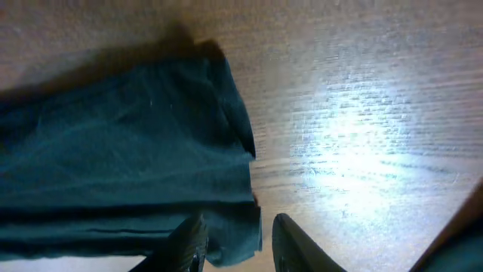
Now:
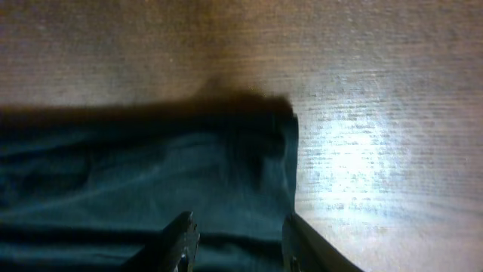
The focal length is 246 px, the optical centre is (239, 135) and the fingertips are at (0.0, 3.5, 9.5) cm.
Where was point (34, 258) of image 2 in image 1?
[41, 235]
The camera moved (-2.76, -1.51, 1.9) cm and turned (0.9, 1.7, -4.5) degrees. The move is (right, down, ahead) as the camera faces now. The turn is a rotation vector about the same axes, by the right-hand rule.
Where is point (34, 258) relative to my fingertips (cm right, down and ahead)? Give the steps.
In image 1: (41, 235)
Lens distortion: small
Corrected for the turn = (41, 235) rotated by (-0.9, -1.7, 4.5) degrees = (20, 225)
Shift in y = 225 - 258 = -33 px
Pixels from centre = 225 - 135 = 90 px
Depth = (focal length × move down - pixels from centre × move ahead) / shift = (246 × (-1.51) - 90 × 1.9) / (-33) = (-371.46 - 171) / (-33) = -542.46 / (-33) = 16.4 cm
Right of the camera ≈ -13.8 cm
Down from the camera ≈ 8.3 cm
From the fingertips = (right, down, depth) - fingertips = (-13.8, 8.3, 16.4) - (0.0, 3.5, 9.5) = (-13.8, 4.8, 6.9) cm
Would closing now pinch that exact spot? no
